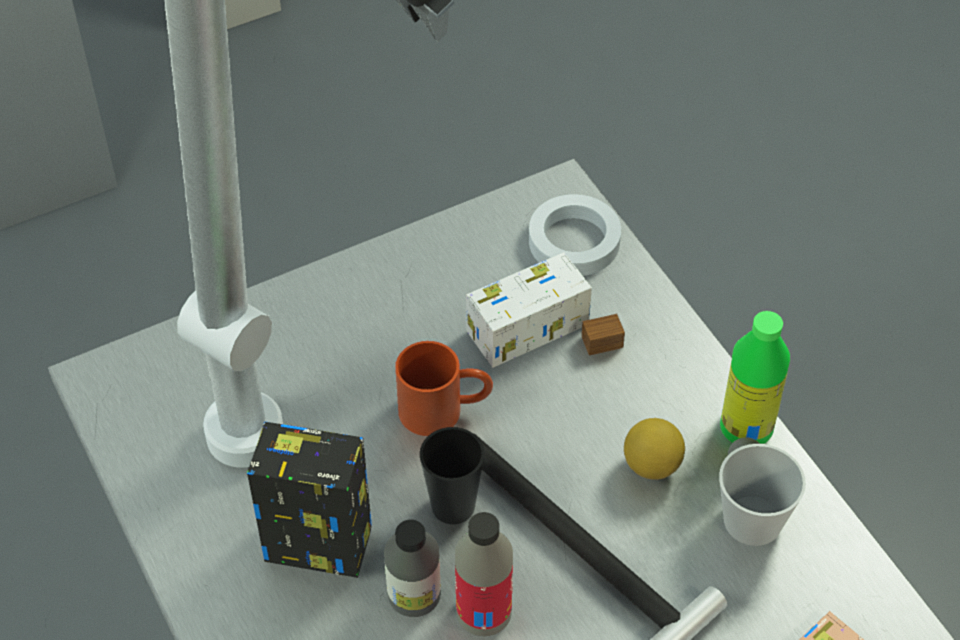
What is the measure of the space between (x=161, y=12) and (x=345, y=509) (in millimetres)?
2091

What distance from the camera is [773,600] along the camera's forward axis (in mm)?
1780

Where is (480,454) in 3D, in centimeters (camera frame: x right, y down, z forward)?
(0.1, 14.0, 178.3)

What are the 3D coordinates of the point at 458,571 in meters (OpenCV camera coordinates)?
(-0.021, 0.246, 1.682)

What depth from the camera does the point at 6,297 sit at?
120.88 inches

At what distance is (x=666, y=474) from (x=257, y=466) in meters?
0.45

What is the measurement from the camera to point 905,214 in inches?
125.52

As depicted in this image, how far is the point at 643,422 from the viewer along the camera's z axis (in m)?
1.85

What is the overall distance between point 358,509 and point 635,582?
0.29 meters

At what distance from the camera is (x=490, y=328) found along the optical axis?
1.92 metres

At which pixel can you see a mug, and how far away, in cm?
(428, 374), 193.2 cm

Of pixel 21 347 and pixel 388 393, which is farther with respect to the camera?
pixel 21 347

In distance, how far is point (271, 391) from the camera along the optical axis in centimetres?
194.9

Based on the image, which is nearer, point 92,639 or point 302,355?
point 302,355

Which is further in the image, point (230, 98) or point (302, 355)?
point (302, 355)

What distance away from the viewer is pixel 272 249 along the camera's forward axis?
10.299 ft

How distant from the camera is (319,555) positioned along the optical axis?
1.78m

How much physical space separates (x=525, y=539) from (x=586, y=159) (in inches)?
61.32
